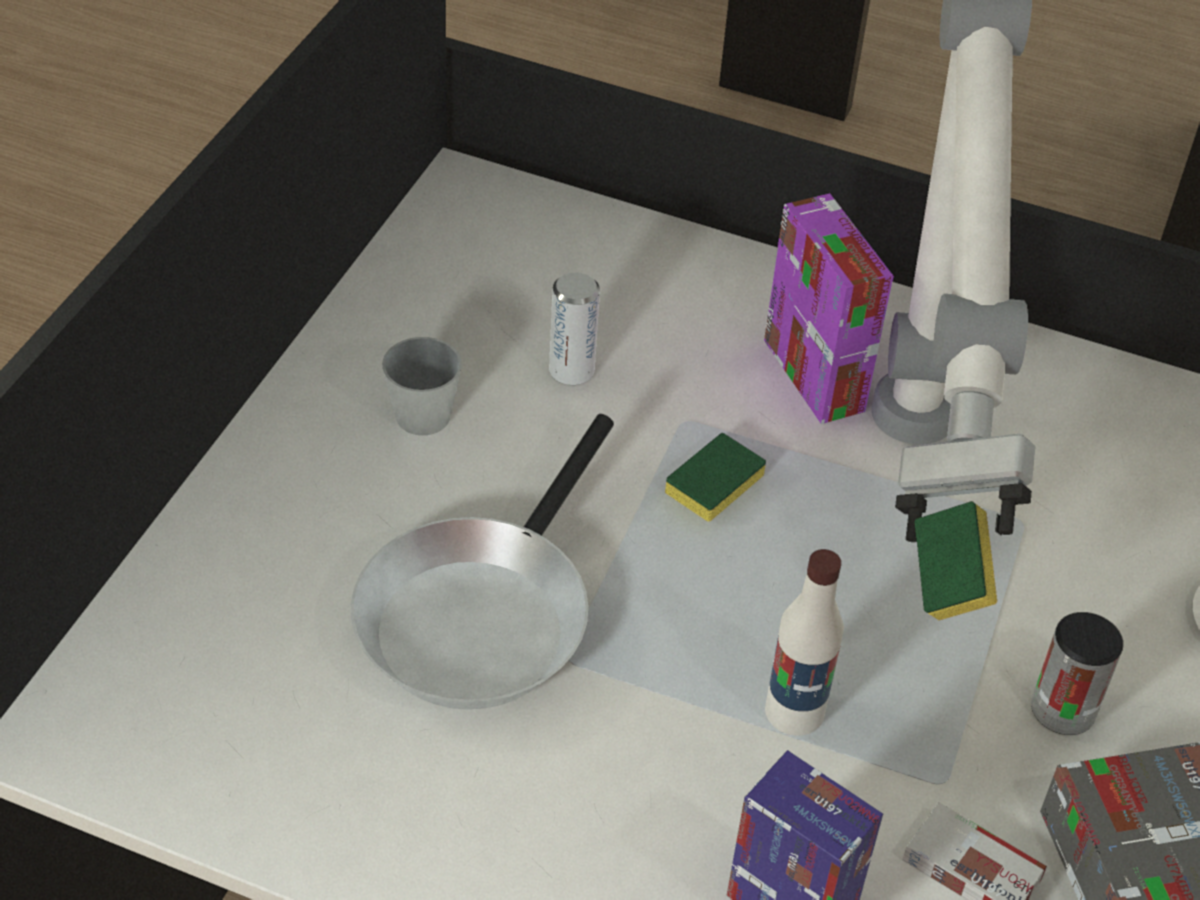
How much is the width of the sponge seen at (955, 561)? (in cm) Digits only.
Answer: 7
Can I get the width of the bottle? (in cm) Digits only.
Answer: 6
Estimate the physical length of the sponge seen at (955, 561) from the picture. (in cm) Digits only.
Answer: 10
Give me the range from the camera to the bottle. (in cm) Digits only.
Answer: 187
